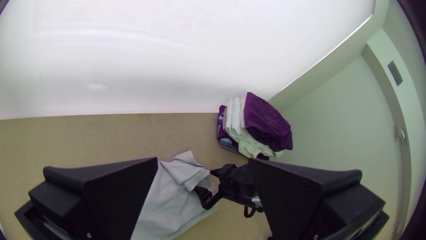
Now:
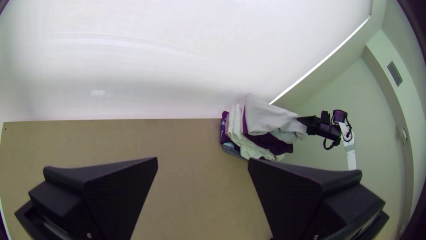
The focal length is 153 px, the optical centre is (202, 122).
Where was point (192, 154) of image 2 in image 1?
[188, 150]
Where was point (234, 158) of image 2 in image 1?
[231, 154]
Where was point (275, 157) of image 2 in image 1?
[274, 153]
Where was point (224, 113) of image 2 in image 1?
[222, 107]
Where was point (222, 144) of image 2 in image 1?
[219, 139]
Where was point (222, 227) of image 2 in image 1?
[219, 226]
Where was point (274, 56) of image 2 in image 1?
[274, 49]
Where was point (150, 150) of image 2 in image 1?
[144, 146]
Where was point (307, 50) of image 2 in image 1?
[308, 45]
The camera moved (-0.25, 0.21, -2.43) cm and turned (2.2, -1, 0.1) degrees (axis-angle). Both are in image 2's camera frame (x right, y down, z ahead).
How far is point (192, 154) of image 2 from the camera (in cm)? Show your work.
In image 1: (188, 150)
Lens distortion: small
With the camera's turn undone = (188, 150) rotated by (-2.2, 1, -0.1) degrees = (191, 156)
Shift in y = 156 − 154 = 2 px, too small to triangulate
Depth by eye ≈ 54.3 cm
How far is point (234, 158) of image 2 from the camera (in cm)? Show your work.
In image 1: (231, 154)
Lens distortion: small
With the camera's turn undone = (231, 154) rotated by (-2.2, 1, -0.1) degrees = (234, 160)
Shift in y = 160 − 158 = 2 px, too small to triangulate
Depth by eye ≈ 65.3 cm
